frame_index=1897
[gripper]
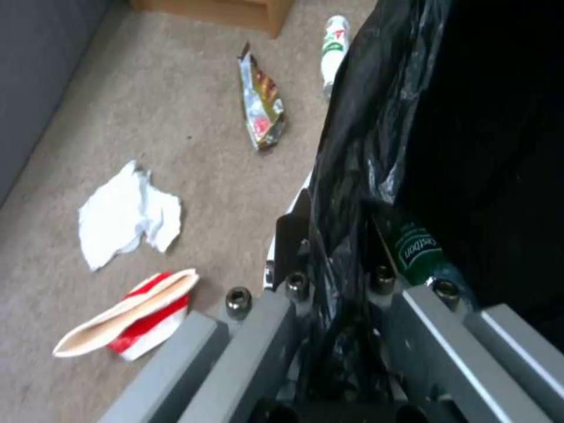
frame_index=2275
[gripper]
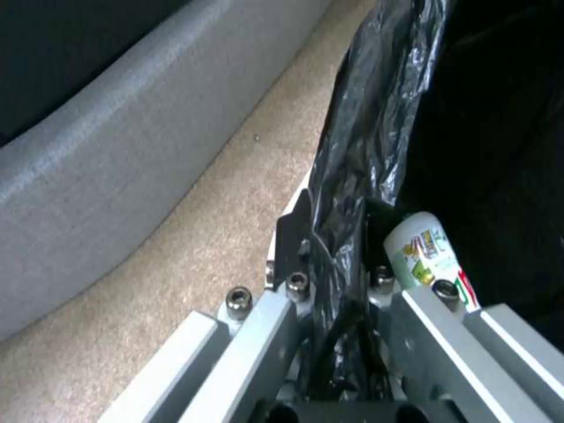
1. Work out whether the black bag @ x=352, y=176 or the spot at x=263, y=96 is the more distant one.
spot at x=263, y=96
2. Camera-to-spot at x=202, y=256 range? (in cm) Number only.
41.6
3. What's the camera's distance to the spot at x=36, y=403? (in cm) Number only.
35.6
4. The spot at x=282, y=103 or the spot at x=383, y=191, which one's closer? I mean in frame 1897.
spot at x=383, y=191
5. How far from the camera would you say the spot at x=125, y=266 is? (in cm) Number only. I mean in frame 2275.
42.1
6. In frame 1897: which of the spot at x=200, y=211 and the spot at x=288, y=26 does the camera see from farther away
spot at x=288, y=26
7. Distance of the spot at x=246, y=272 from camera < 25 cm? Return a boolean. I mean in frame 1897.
False
